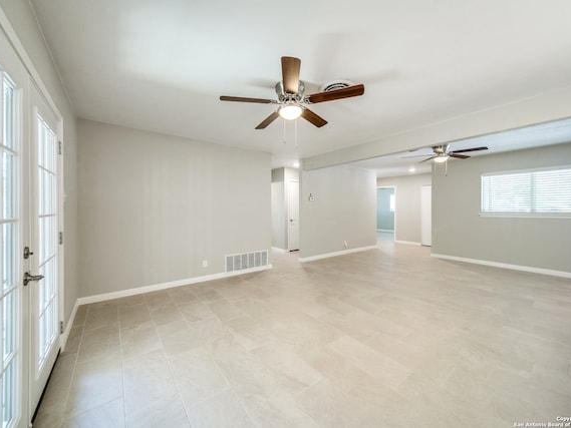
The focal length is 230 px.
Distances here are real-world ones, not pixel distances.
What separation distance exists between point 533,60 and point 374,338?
2.86m

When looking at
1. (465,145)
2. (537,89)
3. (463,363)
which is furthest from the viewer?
(465,145)

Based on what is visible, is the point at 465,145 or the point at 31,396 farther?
the point at 465,145

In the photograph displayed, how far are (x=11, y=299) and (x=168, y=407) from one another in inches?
45.1

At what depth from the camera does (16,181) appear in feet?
4.00

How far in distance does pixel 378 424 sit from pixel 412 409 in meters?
0.30

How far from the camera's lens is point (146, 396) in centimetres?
166

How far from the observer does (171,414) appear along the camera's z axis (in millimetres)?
1514

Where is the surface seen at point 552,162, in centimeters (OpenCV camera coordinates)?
(538, -103, 493)

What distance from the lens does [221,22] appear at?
1.58 metres

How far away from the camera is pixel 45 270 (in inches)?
71.7

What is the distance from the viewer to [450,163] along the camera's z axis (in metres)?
6.28

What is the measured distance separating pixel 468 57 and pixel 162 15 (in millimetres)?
2371

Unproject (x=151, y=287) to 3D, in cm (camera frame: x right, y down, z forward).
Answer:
(-216, 118, 369)

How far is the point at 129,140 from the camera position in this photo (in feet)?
11.5

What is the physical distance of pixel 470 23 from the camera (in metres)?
1.63

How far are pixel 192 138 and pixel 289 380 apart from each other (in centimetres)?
380

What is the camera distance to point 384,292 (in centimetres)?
384

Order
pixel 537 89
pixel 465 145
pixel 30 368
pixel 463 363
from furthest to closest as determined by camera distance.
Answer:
pixel 465 145
pixel 537 89
pixel 463 363
pixel 30 368

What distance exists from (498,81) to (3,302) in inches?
159

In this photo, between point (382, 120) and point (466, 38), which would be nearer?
point (466, 38)

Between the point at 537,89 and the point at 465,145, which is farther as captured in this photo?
the point at 465,145

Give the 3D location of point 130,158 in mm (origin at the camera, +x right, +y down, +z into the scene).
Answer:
(-2375, -844, 3519)
